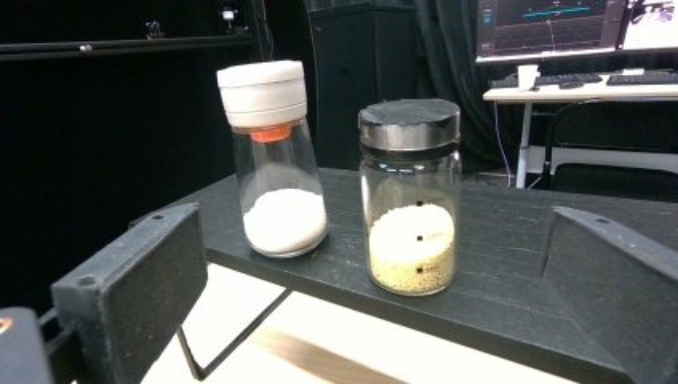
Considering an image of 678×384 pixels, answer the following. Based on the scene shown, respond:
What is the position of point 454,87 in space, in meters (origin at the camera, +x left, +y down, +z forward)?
(-0.716, -0.640, 2.129)

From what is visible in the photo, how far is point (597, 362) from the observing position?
15.6 cm

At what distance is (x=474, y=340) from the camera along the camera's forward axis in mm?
184

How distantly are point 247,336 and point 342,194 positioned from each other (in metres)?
0.269

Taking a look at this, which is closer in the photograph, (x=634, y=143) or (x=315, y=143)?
(x=634, y=143)

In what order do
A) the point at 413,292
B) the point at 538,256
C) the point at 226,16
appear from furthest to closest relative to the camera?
the point at 226,16 → the point at 538,256 → the point at 413,292

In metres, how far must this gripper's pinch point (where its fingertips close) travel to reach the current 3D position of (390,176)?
0.073

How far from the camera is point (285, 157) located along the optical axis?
23.3 cm

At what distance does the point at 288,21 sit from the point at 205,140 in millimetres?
662

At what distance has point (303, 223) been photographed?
248 mm

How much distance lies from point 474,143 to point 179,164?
1.716 m

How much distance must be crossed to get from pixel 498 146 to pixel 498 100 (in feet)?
2.432

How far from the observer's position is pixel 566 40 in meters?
1.580

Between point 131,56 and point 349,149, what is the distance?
1040 millimetres

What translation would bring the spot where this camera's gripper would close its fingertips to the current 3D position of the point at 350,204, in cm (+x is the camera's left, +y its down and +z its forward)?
(-0.4, 0.6, 22.7)

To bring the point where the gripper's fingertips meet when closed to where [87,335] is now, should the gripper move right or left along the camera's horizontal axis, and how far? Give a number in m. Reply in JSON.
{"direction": "left", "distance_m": 0.050}

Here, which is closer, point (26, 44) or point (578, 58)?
point (26, 44)

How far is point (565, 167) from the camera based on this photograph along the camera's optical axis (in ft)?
4.717

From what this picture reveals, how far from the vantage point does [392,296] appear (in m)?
0.211

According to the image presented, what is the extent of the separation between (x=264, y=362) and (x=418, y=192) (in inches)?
14.36

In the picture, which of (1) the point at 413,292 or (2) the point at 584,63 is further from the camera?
(2) the point at 584,63

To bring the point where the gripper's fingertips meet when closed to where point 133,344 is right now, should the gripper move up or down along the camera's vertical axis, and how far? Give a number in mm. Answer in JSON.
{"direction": "down", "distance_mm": 21}

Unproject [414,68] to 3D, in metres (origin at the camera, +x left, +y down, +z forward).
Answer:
(-0.461, -0.742, 2.086)

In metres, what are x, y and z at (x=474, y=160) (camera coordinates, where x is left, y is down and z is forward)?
(-0.880, -0.198, 2.249)

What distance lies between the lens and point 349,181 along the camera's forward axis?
0.397 meters

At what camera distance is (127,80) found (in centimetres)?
113.8

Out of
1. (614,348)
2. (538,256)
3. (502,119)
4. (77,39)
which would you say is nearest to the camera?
(614,348)
